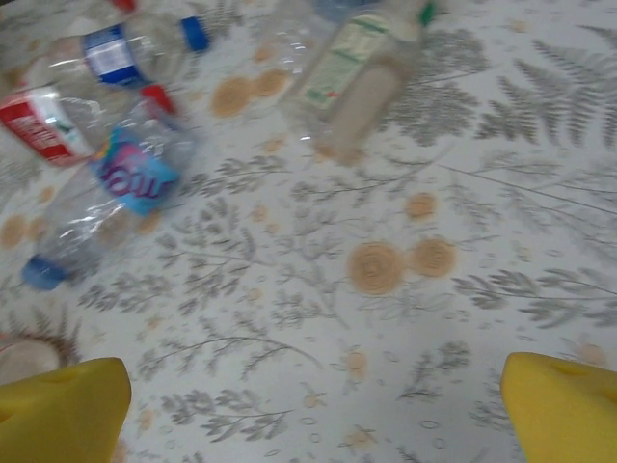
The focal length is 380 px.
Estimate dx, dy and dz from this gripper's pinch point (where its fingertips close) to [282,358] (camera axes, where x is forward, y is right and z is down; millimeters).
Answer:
(180, -22, 57)

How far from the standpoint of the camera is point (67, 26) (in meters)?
0.499

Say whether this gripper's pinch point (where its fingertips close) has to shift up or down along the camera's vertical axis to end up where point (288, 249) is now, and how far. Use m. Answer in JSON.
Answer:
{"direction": "up", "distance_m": 0.021}

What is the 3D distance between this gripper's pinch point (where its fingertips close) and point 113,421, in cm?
4.9

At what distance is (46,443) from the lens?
6.7 centimetres

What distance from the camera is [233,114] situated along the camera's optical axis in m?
0.356

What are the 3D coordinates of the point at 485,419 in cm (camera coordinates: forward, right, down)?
(22.2, 10.4, 11.2)

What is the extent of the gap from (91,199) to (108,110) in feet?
0.343

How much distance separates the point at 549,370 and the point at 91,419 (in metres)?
0.098

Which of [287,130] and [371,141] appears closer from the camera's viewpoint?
[371,141]

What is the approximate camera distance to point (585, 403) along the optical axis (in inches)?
2.64

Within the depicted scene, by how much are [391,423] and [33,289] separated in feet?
1.208

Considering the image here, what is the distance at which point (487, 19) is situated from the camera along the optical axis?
29.7cm

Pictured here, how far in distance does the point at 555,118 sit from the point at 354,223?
0.516ft

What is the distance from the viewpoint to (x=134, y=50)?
14.31 inches

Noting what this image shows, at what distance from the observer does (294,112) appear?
0.876 ft

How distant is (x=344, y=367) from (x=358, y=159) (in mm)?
157

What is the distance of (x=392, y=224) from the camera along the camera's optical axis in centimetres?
27.5

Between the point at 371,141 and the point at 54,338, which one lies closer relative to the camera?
the point at 371,141

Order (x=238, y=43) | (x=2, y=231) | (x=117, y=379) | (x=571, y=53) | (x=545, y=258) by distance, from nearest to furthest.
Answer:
(x=117, y=379), (x=545, y=258), (x=571, y=53), (x=238, y=43), (x=2, y=231)

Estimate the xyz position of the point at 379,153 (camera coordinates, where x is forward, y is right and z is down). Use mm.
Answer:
(294, 53, -60)

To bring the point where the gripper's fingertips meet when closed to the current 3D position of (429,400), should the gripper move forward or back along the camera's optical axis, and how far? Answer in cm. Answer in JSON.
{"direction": "forward", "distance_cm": 14.2}

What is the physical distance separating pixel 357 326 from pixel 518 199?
139 mm

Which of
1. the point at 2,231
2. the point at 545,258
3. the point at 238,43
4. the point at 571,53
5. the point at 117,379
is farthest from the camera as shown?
the point at 2,231

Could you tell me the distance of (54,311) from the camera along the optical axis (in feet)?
1.185

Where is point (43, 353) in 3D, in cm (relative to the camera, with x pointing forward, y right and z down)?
(31.9, -22.9, 10.5)

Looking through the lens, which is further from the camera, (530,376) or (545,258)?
(545,258)
